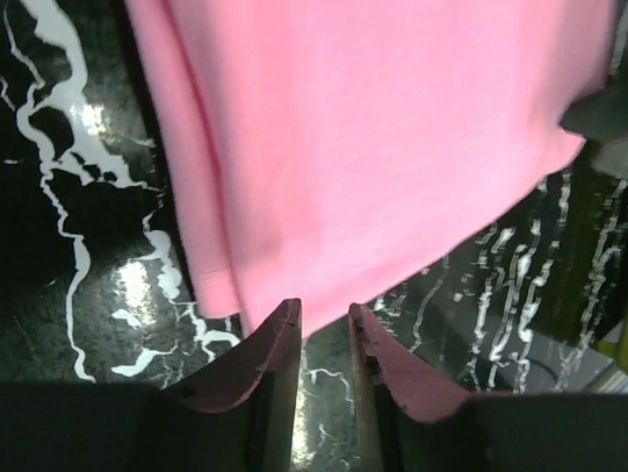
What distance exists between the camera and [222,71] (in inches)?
5.16

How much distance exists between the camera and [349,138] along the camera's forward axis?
16.6cm

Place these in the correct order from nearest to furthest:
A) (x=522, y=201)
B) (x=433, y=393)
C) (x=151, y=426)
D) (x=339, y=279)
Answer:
1. (x=151, y=426)
2. (x=433, y=393)
3. (x=339, y=279)
4. (x=522, y=201)

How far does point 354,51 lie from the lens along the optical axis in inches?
6.12

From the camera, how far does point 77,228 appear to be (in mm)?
144

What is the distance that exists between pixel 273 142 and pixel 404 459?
0.113m

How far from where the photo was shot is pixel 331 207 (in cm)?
17.3

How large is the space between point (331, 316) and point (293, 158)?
0.076 metres

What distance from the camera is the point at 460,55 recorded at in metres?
0.180

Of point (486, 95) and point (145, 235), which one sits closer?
point (145, 235)

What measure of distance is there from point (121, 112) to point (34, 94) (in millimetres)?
23

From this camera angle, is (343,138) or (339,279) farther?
(339,279)

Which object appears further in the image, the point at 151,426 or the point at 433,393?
the point at 433,393

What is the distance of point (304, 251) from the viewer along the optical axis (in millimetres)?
174

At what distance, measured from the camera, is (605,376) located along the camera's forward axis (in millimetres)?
616

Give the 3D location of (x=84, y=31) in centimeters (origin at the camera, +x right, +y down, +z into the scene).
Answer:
(-6.4, -5.7, 12.9)

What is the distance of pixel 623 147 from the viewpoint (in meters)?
0.196

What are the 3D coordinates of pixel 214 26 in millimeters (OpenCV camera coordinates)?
(-27, -57, 126)

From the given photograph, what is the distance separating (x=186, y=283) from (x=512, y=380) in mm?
350

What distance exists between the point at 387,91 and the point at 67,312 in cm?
13.5

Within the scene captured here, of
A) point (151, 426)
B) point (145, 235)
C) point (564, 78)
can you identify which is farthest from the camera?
point (564, 78)

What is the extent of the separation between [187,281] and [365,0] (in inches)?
4.62

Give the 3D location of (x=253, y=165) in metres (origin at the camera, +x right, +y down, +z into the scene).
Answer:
(-0.019, -0.023, 0.148)
